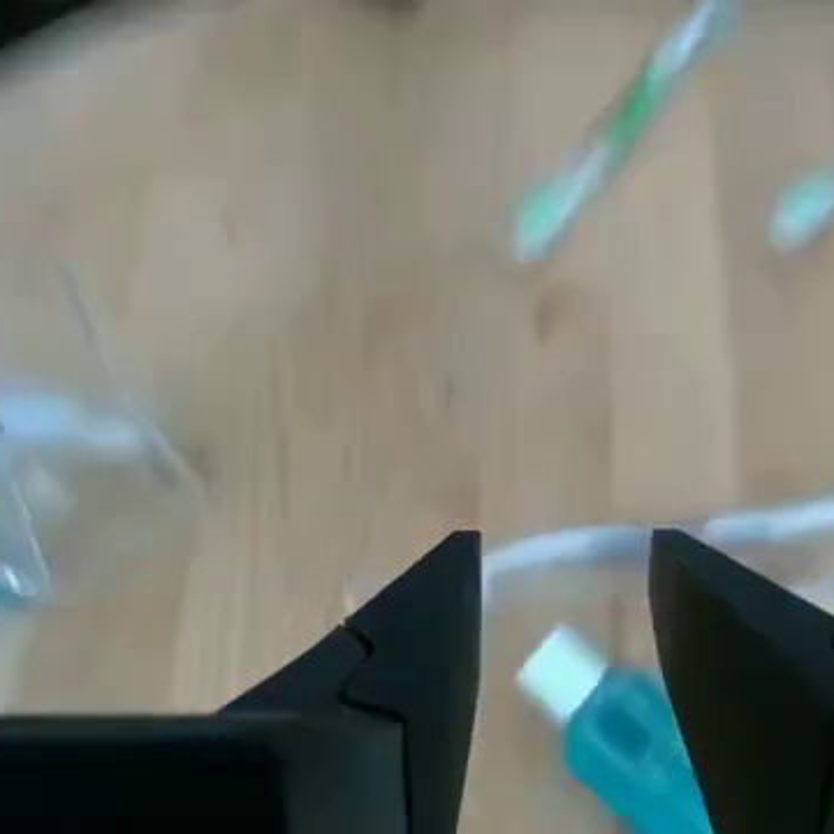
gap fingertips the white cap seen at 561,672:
4.9 inches.
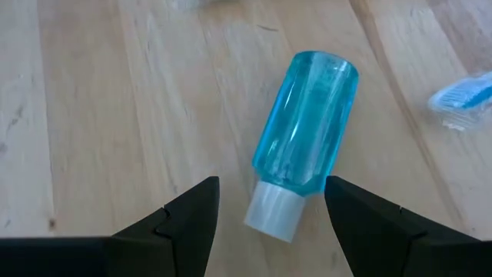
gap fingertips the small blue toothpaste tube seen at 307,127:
1.2 inches.
